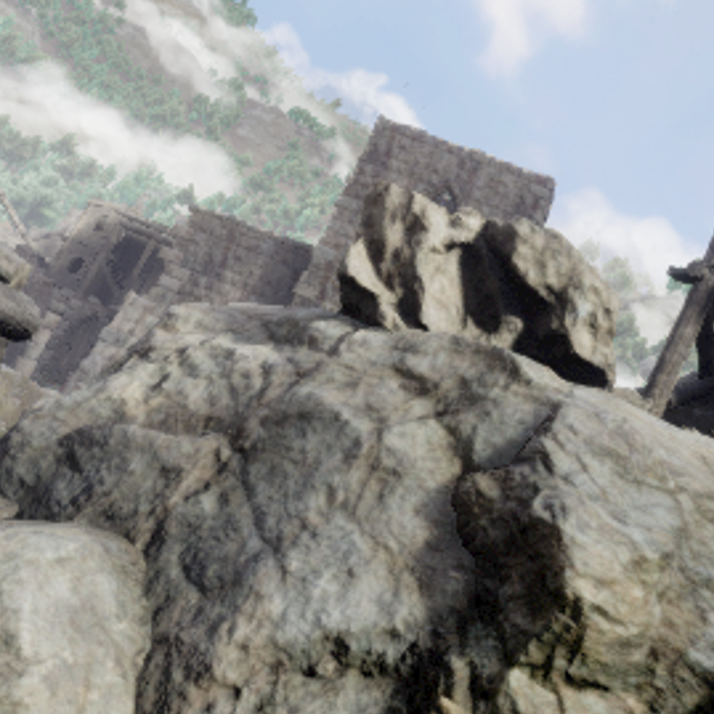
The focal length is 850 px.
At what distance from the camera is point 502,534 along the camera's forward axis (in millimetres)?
7566

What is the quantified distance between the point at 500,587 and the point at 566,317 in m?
4.03

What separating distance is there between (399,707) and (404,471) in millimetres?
2257

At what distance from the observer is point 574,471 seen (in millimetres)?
7571

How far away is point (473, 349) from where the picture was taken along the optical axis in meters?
9.75

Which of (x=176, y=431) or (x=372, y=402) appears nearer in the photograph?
(x=372, y=402)

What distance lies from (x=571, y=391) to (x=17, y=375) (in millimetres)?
16949

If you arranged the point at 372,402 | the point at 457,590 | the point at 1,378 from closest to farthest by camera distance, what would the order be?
1. the point at 457,590
2. the point at 372,402
3. the point at 1,378

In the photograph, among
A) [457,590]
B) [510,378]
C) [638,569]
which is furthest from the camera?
[510,378]

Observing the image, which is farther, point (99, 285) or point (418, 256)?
point (99, 285)

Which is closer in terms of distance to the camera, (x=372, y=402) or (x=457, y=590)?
(x=457, y=590)

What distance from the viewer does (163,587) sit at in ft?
30.6

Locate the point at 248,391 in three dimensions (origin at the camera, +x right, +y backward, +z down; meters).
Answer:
(-1.28, -11.46, 0.40)

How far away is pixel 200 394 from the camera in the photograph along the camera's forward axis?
12.0 metres

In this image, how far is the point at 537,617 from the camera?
6.79 m

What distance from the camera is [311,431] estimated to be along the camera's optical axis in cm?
976

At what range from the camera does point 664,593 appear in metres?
7.03

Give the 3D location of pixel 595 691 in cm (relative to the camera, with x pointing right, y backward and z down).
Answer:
(189, -668, 259)

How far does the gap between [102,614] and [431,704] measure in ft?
10.6

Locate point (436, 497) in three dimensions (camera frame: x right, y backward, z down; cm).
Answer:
(82, -842, 134)

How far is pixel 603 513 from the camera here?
7.16 metres

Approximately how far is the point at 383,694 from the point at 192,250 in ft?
75.8

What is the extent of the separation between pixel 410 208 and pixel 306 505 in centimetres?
458
